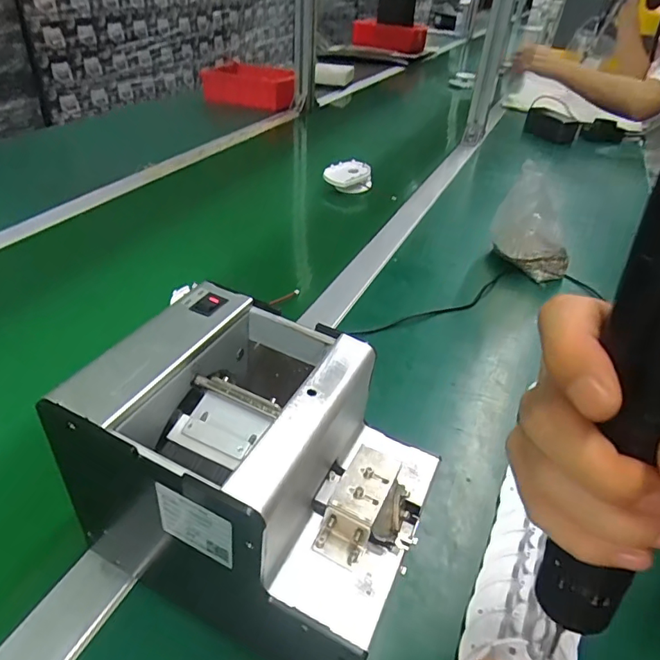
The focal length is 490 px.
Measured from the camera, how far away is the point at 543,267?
25.55 inches

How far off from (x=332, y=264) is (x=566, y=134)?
722 mm

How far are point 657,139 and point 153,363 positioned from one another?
1584mm

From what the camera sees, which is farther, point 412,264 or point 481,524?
point 412,264

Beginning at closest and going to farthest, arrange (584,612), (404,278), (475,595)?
(584,612), (475,595), (404,278)

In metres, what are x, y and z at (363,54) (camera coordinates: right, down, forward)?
(0.175, -1.455, 2.610)

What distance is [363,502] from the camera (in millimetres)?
251

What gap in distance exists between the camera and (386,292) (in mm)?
607

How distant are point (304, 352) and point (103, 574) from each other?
183mm

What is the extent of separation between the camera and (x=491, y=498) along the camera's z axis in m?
0.378

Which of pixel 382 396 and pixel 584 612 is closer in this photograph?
pixel 584 612

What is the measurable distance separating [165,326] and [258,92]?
3.936 feet

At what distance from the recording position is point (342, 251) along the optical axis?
1.467m

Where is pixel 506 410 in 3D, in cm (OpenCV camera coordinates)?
(16.3, 7.4, 45.5)

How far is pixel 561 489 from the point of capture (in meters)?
0.177

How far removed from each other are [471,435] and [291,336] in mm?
213

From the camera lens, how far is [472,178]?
3.123 feet

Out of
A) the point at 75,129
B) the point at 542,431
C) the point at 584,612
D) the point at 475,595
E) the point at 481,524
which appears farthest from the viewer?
the point at 75,129

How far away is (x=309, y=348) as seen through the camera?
11.70 inches

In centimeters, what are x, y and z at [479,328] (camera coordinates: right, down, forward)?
(16.7, -0.2, 55.2)

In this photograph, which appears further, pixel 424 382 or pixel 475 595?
pixel 424 382

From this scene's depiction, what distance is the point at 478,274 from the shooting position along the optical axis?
0.627 metres

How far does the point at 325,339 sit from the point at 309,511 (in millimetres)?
96
